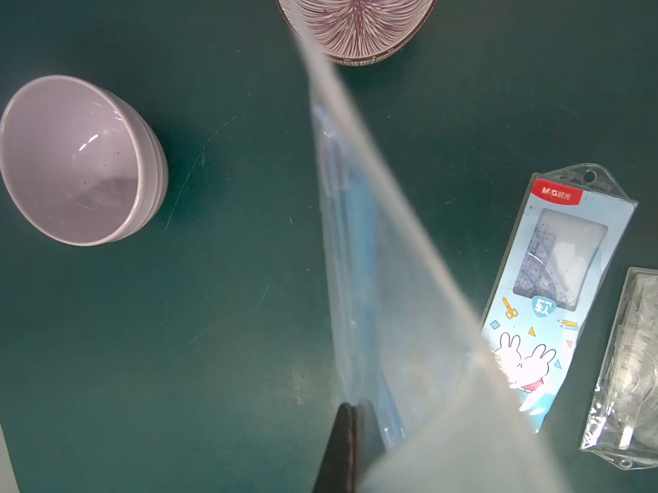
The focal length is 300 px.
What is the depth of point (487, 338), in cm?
27.9
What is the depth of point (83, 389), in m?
0.34
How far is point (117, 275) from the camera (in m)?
0.31
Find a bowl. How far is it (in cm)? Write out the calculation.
Pixel: (81, 157)
Endpoints: (25, 217), (129, 106)
Apparent size = √((129 - 25)² + (217 - 106)²) = 152 px
Physical size ≈ 12.0 cm
Distance from the camera = focal length × physical size / apparent size = 300 × 12.0 / 152 = 23.7 cm
